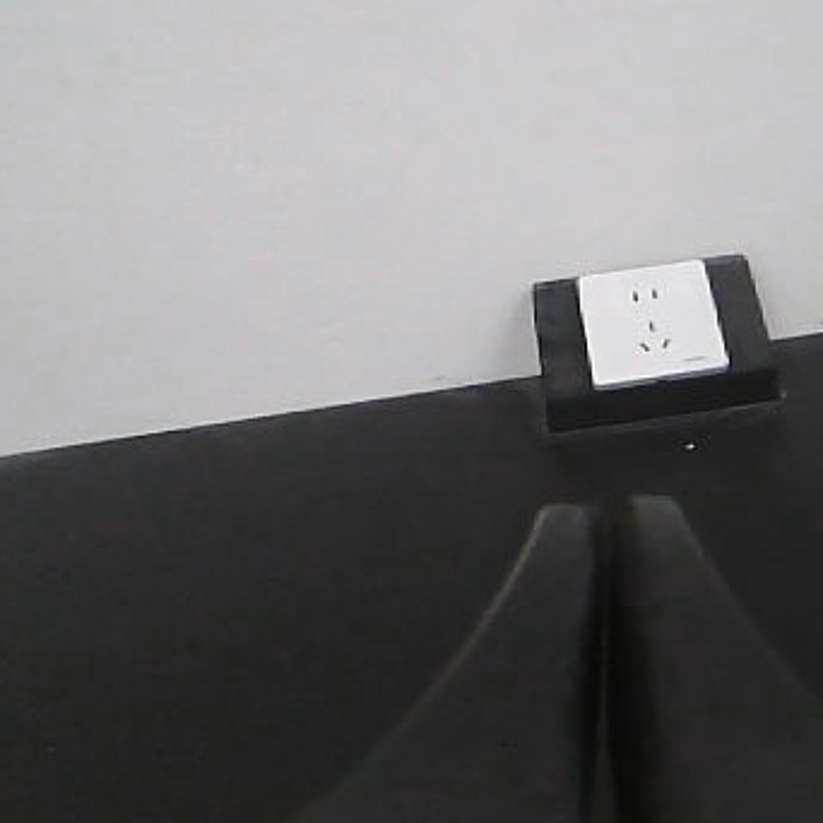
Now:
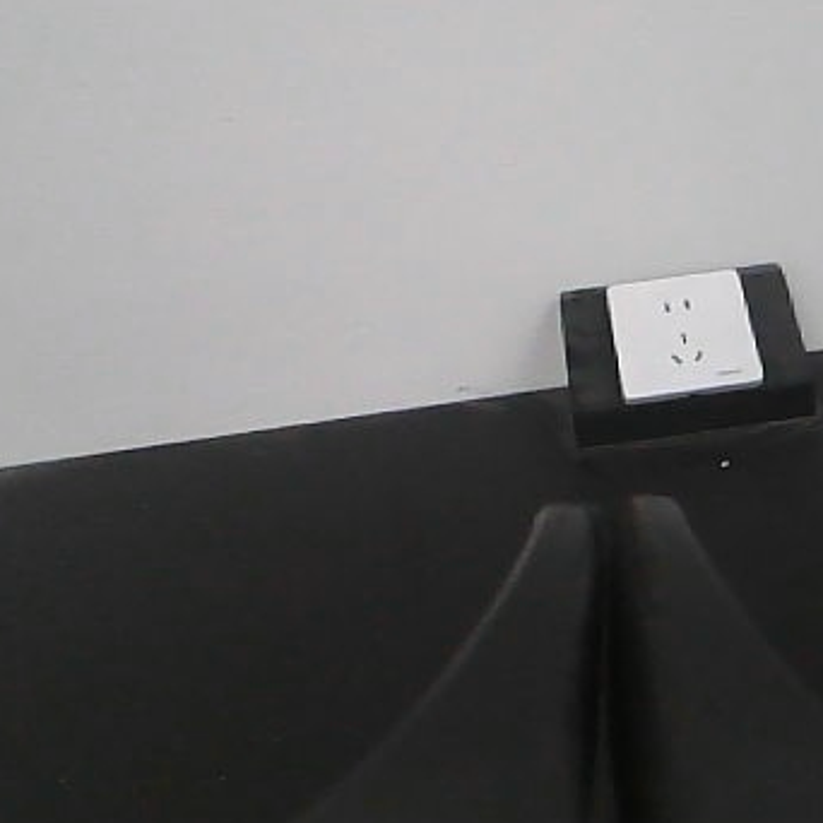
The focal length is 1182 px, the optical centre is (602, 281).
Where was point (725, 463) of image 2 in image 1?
[690, 446]
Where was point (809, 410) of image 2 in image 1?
[772, 395]
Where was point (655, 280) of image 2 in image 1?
[624, 270]
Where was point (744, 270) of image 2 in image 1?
[710, 261]
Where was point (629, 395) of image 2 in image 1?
[599, 382]
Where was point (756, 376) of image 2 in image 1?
[722, 362]
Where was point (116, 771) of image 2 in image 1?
[105, 745]
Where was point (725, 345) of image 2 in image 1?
[691, 333]
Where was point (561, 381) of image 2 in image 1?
[535, 370]
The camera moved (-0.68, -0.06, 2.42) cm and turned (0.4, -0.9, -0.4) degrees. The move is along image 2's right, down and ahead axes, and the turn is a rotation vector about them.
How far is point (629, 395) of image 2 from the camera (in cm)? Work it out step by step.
Match in image 1: (599, 382)
Lens distortion: small
With the camera's turn undone = (599, 382) rotated by (-0.4, 0.9, 0.4) degrees = (617, 390)
Shift in x = 617 - 629 = -12 px
Pixels from centre = 617 - 602 = 15 px
Depth = (focal length · move right - pixels from centre · move ahead) / shift = (1182 · (-0.68) - 15 · 2.42) / (-12) = (-803.76 - 36.3) / (-12) = -840.06 / (-12) = 70.0 cm
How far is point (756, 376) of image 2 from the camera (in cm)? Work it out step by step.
Match in image 1: (722, 362)
Lens distortion: small
With the camera's turn undone = (722, 362) rotated by (-0.4, 0.9, 0.4) degrees = (740, 371)
Shift in x = 740 - 756 = -16 px
Pixels from centre = 740 - 602 = 138 px
Depth = (focal length · move right - pixels from centre · move ahead) / shift = (1182 · (-0.68) - 138 · 2.42) / (-16) = (-803.76 - 333.96) / (-16) = -1137.72 / (-16) = 71.1 cm
